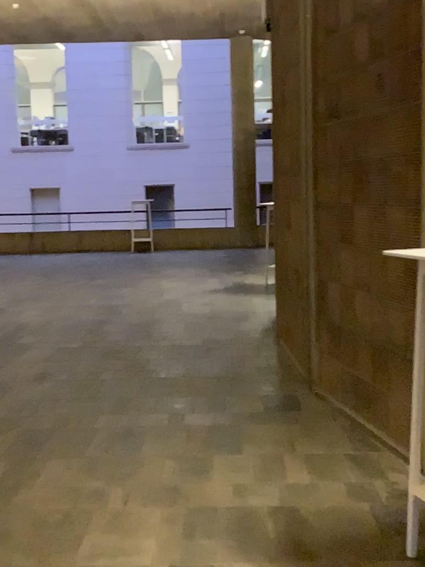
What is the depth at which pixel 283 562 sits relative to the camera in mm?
3366

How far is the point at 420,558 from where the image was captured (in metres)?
3.35

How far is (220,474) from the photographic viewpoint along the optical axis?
4400 millimetres

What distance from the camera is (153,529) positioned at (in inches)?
146

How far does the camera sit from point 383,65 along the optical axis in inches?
183

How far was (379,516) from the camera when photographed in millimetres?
3808
